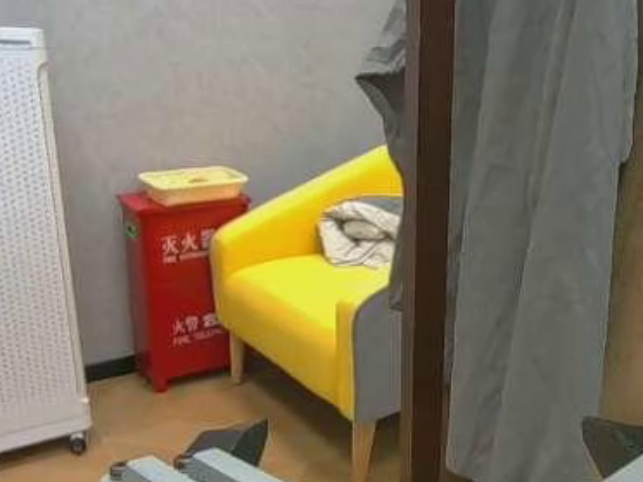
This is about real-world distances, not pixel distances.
Q1. Give an estimate of the distance between the spot at pixel (305, 192) and the spot at pixel (526, 408). A rough figure will do. Reply in plain English.
A1. approx 5 ft

Q2. Measured from the camera, is the spot at pixel (370, 145) farther than the spot at pixel (526, 408)?
A2. yep

Q3. From where this photo was taken, how far away is the spot at pixel (305, 192)? A rough figure will do. Reply in plain English.
A3. About 7 ft.

Q4. Checking: how far is the spot at pixel (59, 370) from my camera right now? A rough figure will do. Reply in plain English.
A4. 6 ft.

Q5. Depth reading at the spot at pixel (19, 355)? A rough figure will do. Reply in plain English.
A5. I'd say 6 ft.

Q6. Let me know whether the spot at pixel (630, 251) is farther from the camera than 1 ft.
A6. yep

Q7. What's the 3D distance the spot at pixel (370, 145) to the spot at pixel (59, 370)? A rough figure will do. Reply in plain English.
A7. I get 4 ft.

Q8. distance between the spot at pixel (19, 355) and the spot at pixel (619, 158)? A rough figure will do. Reply in plain English.
A8. About 5 ft apart.

